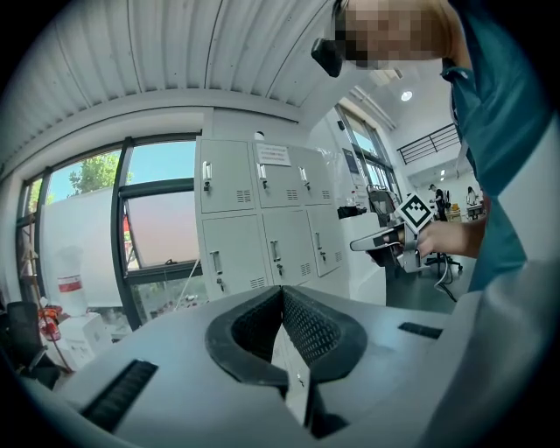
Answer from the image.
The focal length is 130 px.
the white notice at (274,155) depth estimate: 0.79 m
the surface at (290,110) distance from the white notice at (274,155): 1.36 m
the surface at (354,180) distance from viewpoint: 2.05 m
the surface at (241,120) depth from viewpoint: 1.29 m
depth reading for the surface at (388,131): 4.43 m
the surface at (392,167) camera depth: 4.22 m
the surface at (357,297) depth value: 0.87 m
